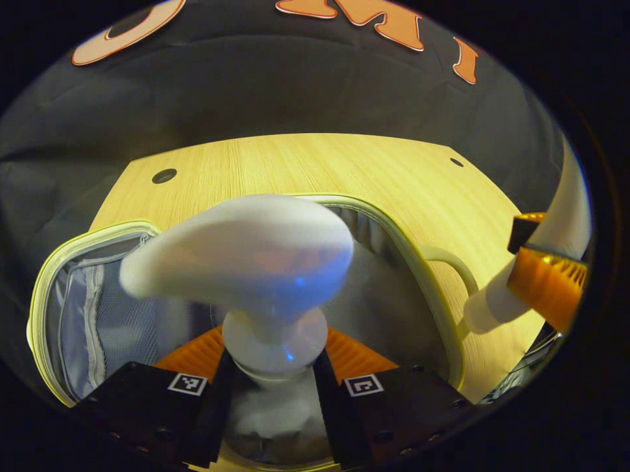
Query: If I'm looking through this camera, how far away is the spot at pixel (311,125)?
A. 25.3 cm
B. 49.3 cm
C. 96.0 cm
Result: B
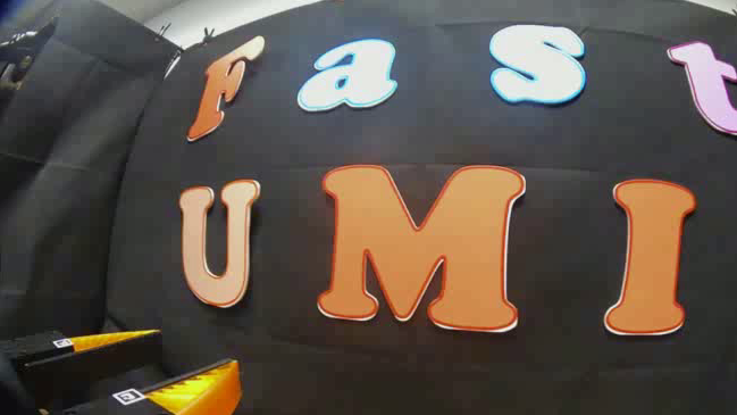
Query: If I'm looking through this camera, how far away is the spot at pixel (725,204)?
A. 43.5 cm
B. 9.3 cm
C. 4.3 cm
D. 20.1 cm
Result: A
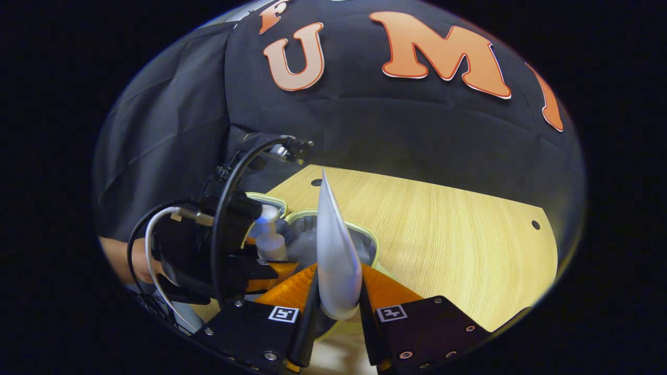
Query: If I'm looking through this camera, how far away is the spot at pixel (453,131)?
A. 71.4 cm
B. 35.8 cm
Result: B
